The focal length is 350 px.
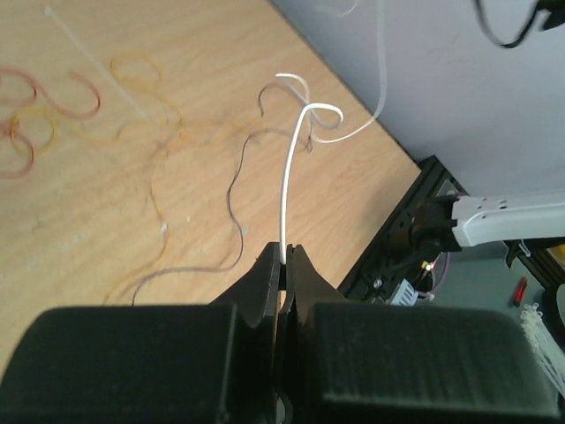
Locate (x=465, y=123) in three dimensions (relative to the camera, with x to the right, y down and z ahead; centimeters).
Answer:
(40.0, -19.6, 75.0)

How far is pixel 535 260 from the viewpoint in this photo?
34.10 inches

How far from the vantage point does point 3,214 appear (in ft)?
1.28

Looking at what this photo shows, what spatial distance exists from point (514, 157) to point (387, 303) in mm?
441

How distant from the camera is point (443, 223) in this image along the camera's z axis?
1.707 feet

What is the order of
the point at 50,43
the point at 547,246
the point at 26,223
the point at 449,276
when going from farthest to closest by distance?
the point at 547,246
the point at 449,276
the point at 50,43
the point at 26,223

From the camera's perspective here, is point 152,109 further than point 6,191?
Yes

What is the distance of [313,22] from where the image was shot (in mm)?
820

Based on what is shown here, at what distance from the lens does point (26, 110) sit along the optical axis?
1.465 ft

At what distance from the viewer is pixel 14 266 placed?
0.38 m

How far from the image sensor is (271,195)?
57.3cm

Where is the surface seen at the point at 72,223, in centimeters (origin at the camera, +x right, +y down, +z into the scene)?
(-25.8, 1.3, 42.1)

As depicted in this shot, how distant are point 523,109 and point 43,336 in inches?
32.91

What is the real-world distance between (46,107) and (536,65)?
31.69 inches

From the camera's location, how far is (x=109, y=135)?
48.6cm

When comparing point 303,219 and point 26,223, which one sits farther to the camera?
point 303,219

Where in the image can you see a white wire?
[284, 204]

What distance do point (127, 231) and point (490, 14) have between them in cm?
71.3
